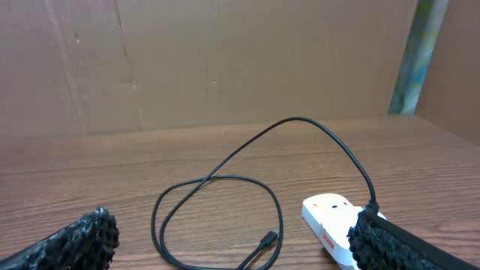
Input: For the white adapter at pixel (328, 212), what's the left/right correction for the gripper?
(a) 11.8 cm to the left (b) 11.8 cm to the right
Output: (b)
Input: In the direction the gripper is pointing, how far off is the white adapter at pixel (328, 212)?
(a) 28.1 cm (b) 17.4 cm
Output: (b)
